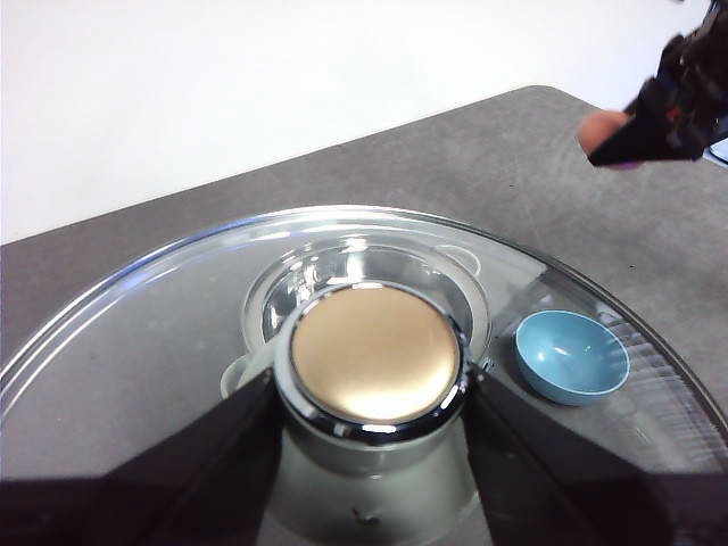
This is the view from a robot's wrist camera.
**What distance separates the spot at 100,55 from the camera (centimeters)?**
68.8 cm

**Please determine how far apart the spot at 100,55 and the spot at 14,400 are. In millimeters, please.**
670 mm

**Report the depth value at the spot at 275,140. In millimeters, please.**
919 mm

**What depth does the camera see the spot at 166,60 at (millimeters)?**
737 mm

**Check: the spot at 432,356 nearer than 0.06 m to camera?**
No

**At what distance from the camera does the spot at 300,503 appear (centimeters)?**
11.2 cm

